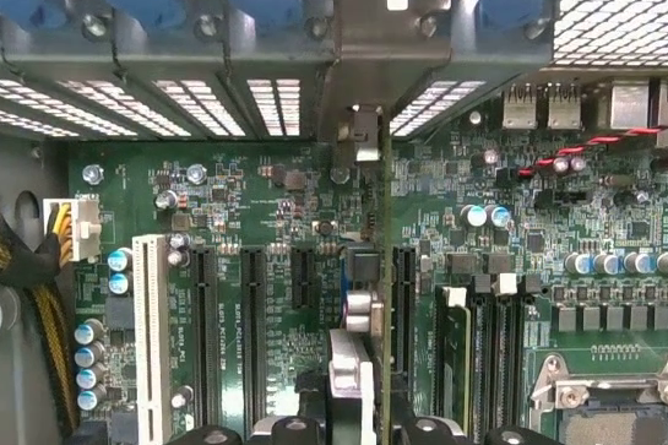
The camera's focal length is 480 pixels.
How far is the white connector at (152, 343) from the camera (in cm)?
18.9
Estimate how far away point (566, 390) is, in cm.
20.5
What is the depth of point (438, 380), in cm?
20.5
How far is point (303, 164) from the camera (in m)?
0.199
